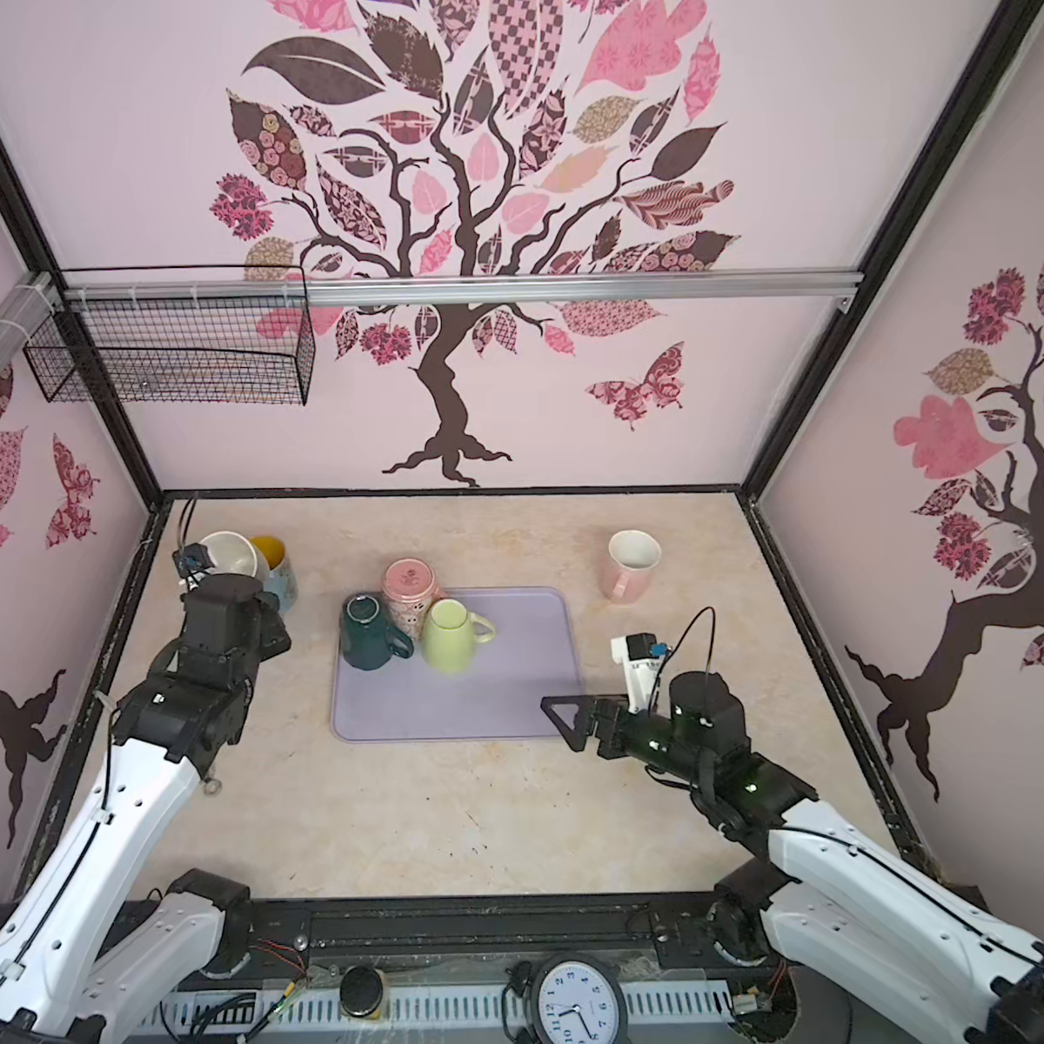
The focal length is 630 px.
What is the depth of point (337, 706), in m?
0.95
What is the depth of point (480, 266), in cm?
94.2
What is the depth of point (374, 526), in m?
1.20
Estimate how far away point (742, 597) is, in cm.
108.0
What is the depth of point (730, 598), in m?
1.09
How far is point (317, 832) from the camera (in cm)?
84.7
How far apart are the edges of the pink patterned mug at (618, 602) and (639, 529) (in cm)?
12.8
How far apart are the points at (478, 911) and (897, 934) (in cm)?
45.2
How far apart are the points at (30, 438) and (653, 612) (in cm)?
99.6
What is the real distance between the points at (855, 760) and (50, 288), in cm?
133.1
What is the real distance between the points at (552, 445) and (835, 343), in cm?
47.7
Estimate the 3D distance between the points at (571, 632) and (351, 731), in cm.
38.4
